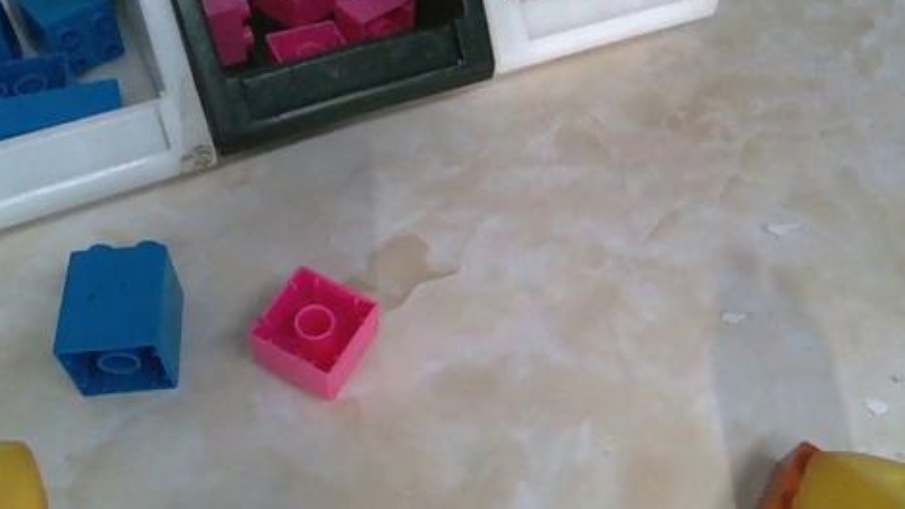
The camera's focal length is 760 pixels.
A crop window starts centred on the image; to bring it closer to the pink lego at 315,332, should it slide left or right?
left
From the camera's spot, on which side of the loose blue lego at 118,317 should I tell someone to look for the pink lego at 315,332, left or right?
right
